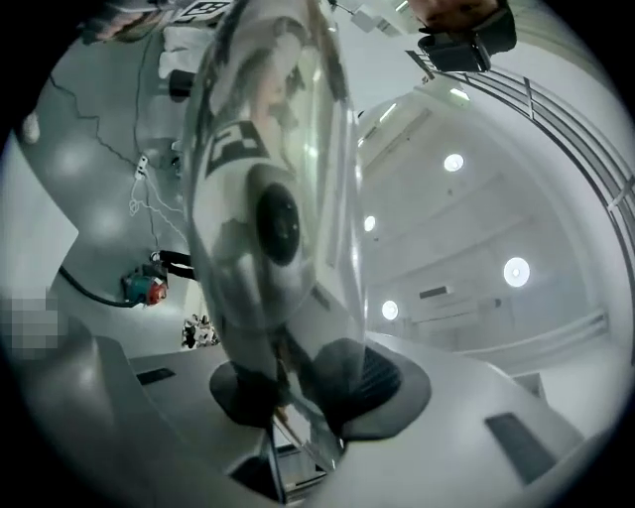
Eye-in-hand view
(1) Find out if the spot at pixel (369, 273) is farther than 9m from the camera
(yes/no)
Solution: no
